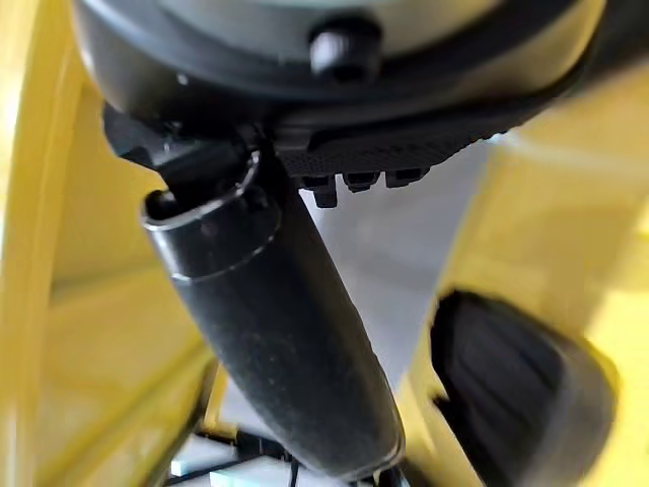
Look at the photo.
The distance between the lens and the surface at (294, 59) is 5 centimetres.
The surface at (138, 97) has a depth from the camera of 5 centimetres.
The scene depth at the surface at (592, 31) is 5 centimetres.
The actual distance between the surface at (445, 50) and the surface at (231, 179) is close to 4 centimetres.
The surface at (287, 341) has a depth from the camera of 7 centimetres.
